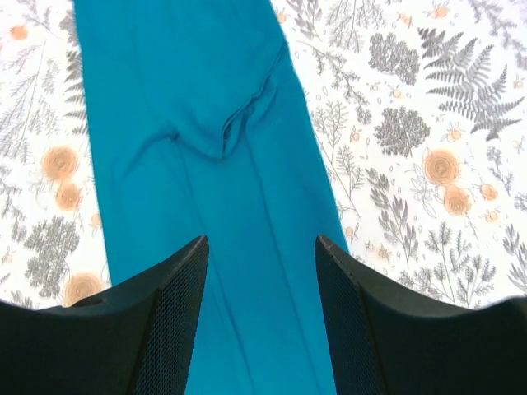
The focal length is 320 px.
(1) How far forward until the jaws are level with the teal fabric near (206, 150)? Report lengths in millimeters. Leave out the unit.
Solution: 185
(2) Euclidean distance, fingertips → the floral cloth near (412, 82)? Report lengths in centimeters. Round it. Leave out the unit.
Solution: 32
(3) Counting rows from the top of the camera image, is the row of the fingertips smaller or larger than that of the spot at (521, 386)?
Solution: smaller
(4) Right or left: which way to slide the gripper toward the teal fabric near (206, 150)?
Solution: left
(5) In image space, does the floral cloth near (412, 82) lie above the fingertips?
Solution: yes
